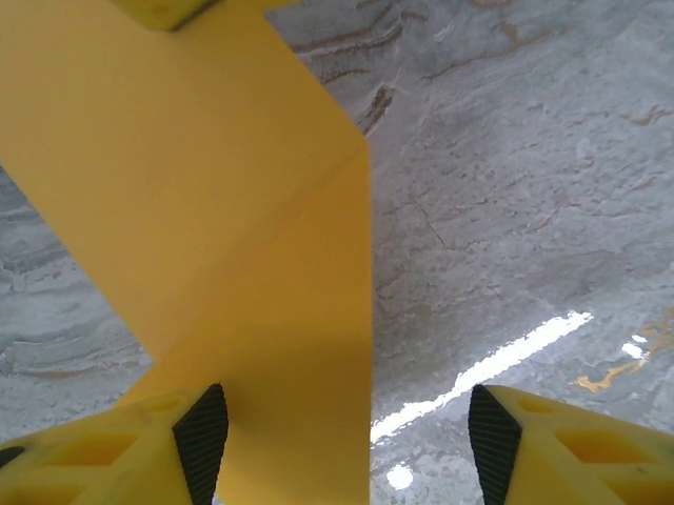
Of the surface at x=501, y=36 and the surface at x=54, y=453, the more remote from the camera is the surface at x=501, y=36.
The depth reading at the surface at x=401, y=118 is 13.4 centimetres.
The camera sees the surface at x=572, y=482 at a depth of 5.4 centimetres.
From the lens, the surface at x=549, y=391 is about 13.8 centimetres away.
